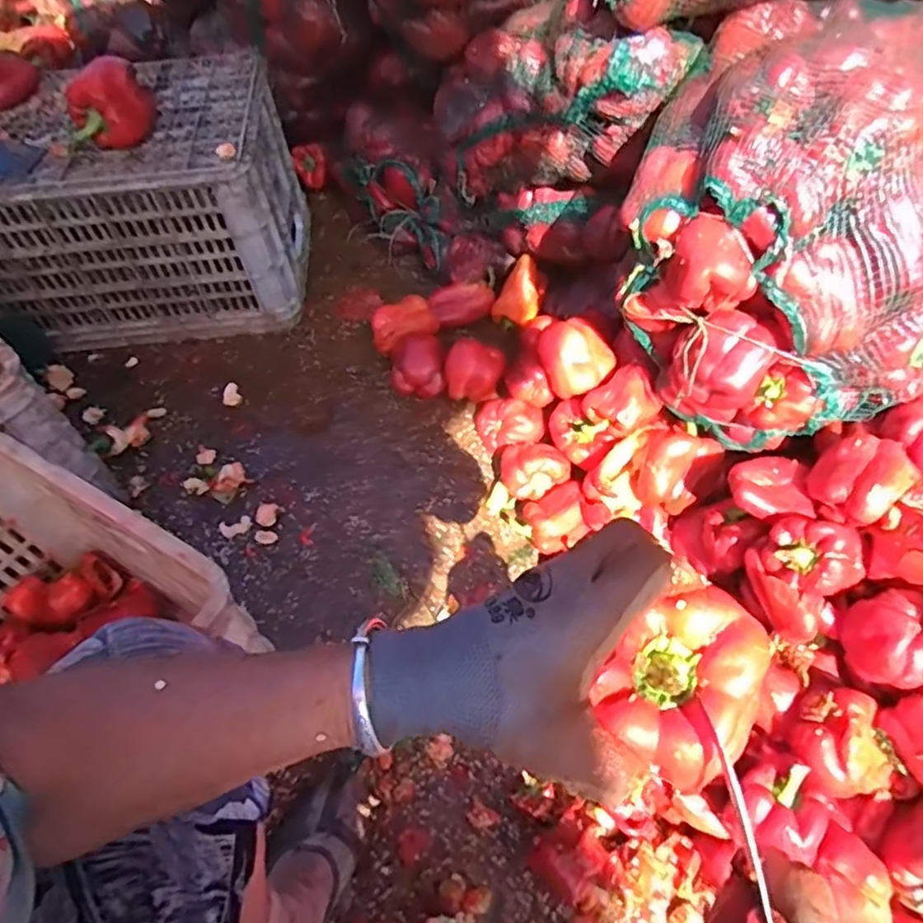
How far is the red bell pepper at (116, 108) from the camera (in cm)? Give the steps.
Opposite edges: (66, 102), (155, 102)
Physical size ≈ 12.3 cm
Size in pixels = 155 − 66 = 89 px
Focal length ≈ 650 px
Distance = focal length × physical size / size in pixels = 650 × 12.3 / 89 = 89.8 cm
